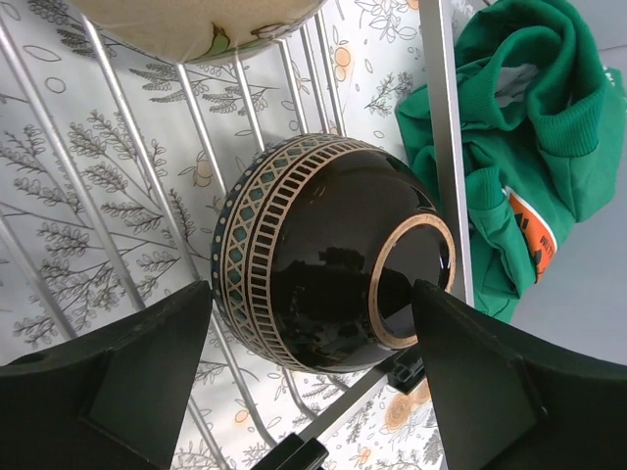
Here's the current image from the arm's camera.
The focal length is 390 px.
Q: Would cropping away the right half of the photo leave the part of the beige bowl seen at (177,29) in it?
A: Yes.
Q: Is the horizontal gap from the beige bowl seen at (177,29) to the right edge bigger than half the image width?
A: Yes.
